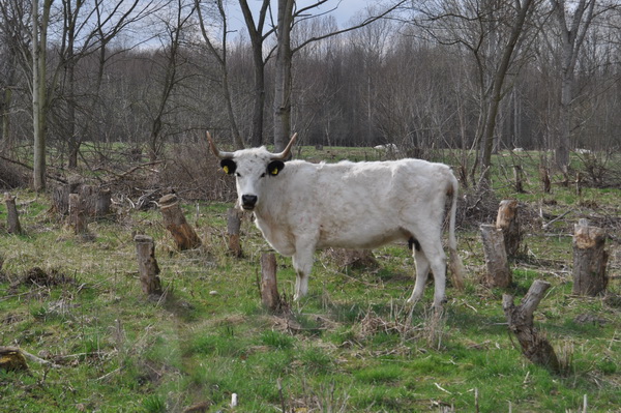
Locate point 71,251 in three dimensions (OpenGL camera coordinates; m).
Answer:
(-3.80, -0.71, -9.77)

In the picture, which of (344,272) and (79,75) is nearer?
(344,272)

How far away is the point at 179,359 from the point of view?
18.1 ft

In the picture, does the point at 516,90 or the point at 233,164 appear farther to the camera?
the point at 516,90

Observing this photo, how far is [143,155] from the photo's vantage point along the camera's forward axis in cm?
1895

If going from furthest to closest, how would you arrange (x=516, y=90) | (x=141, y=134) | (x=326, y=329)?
(x=516, y=90) > (x=141, y=134) > (x=326, y=329)

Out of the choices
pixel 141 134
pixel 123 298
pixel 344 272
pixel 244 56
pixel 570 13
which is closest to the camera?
pixel 123 298

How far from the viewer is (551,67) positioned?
2995cm

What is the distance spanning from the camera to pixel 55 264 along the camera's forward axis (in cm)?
849

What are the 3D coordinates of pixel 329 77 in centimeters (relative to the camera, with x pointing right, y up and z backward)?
(190, 1281, -6069)

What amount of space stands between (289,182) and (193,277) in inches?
77.9

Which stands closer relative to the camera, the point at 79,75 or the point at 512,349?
the point at 512,349

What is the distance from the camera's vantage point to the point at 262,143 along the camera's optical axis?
1941cm

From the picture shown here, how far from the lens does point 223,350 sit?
5.76m

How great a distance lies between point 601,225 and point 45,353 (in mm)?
10361

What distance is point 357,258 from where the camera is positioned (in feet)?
30.3

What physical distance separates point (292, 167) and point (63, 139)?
44.4 ft

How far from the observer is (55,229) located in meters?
11.7

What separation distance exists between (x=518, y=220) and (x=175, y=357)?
239 inches

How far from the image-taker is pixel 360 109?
5762 centimetres

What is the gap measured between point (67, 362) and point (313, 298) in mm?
3053

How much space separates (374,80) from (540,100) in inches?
967

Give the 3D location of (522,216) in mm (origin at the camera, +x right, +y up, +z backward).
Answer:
(4194, -205, -12148)
